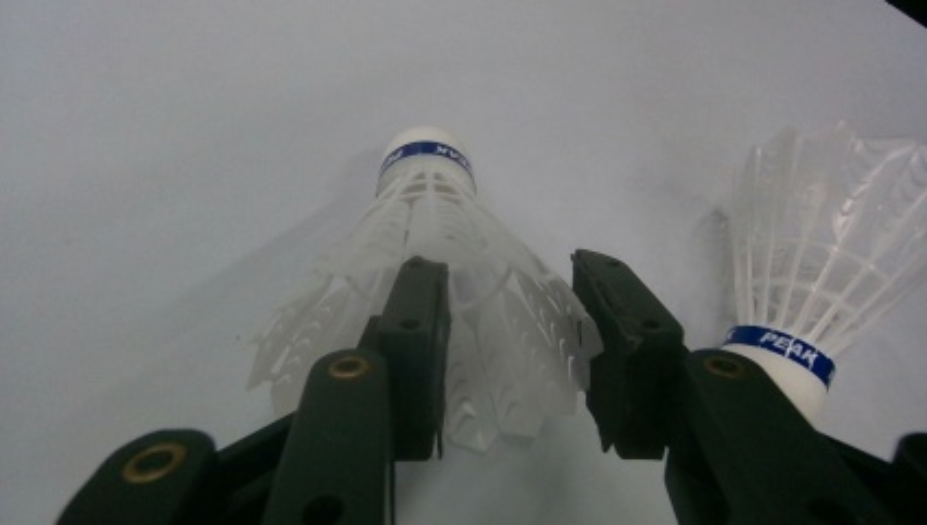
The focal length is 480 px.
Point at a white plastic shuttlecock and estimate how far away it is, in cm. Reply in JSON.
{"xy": [829, 213], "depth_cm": 12.3}
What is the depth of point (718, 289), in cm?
15.4
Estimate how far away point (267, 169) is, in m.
0.134
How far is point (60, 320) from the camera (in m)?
0.102
